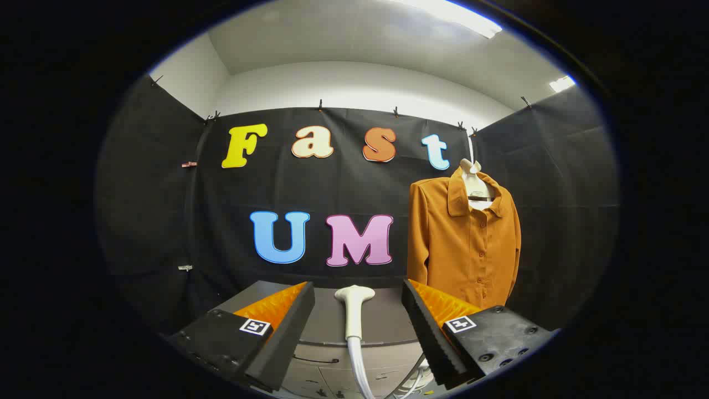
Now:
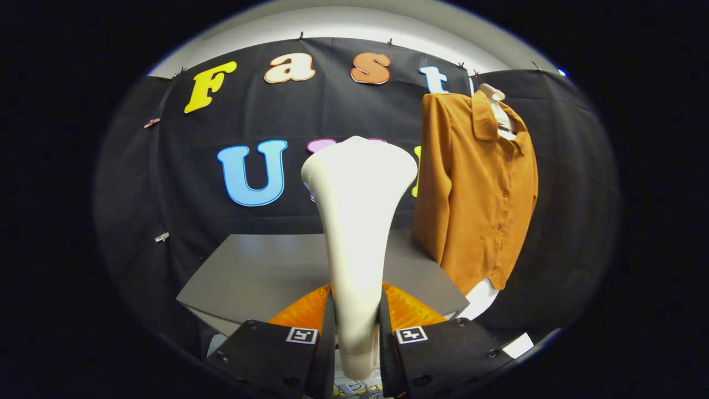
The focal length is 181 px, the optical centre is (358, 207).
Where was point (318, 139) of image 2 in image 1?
[335, 214]
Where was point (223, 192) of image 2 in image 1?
[251, 248]
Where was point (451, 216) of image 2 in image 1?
[429, 277]
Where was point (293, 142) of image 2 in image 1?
[314, 215]
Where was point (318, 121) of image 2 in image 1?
[335, 197]
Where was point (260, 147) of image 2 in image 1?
[287, 216]
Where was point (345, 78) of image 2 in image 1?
[358, 156]
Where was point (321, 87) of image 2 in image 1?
[338, 164]
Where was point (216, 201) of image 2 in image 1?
[244, 254]
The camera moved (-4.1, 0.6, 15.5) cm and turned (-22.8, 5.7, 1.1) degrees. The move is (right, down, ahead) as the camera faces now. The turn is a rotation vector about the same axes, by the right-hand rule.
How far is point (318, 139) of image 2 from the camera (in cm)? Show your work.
In image 1: (335, 214)
Lens distortion: too large to triangulate
Depth ≈ 72.8 cm
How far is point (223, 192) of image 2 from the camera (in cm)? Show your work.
In image 1: (251, 248)
Lens distortion: too large to triangulate
Depth ≈ 66.7 cm
